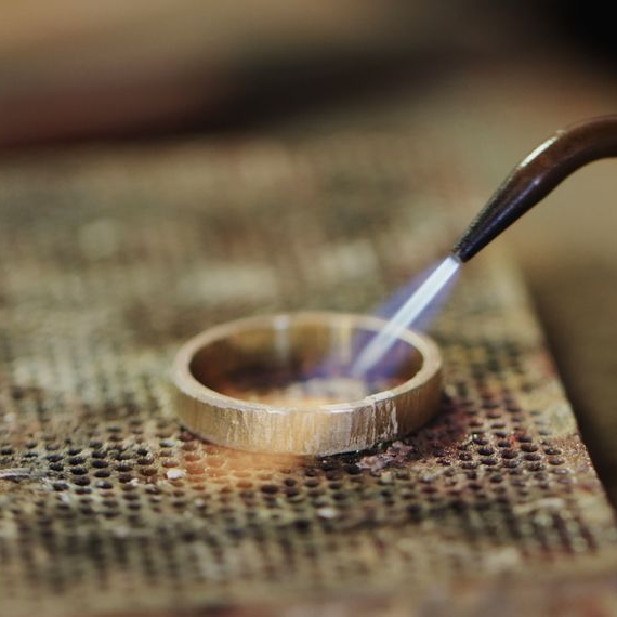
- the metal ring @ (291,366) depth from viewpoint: 15.9 cm
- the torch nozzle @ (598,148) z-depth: 14.3 cm
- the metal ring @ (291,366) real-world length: 2.1 cm
